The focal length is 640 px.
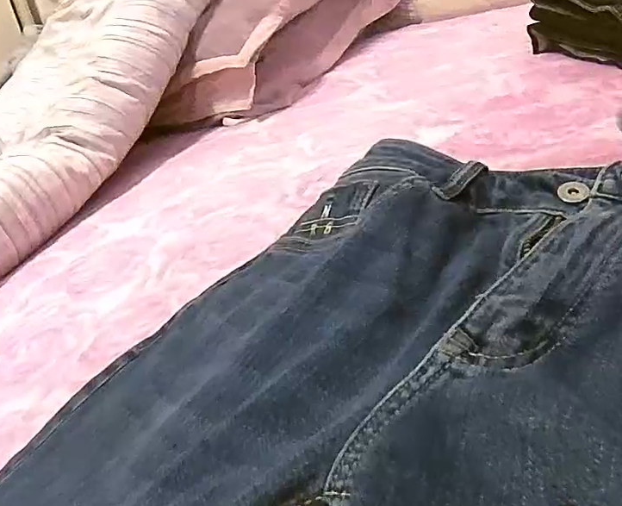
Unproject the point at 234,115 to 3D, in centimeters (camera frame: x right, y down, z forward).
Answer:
(-9.9, -17.3, 79.6)

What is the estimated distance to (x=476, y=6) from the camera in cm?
103.1

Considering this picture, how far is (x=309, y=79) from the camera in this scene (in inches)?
34.40

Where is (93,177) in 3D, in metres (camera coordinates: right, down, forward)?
(-0.252, -0.093, 0.714)

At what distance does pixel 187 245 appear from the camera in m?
0.511

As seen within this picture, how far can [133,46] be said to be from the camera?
80.6 centimetres

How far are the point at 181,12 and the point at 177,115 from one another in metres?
0.149

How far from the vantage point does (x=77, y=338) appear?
1.464 feet

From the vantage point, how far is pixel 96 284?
51.4cm

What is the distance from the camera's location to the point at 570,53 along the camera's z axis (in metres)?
0.653

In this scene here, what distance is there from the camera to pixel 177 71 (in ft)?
2.803

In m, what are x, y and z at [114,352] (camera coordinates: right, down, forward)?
(-0.129, 0.060, 0.404)

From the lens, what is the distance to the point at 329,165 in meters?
0.552
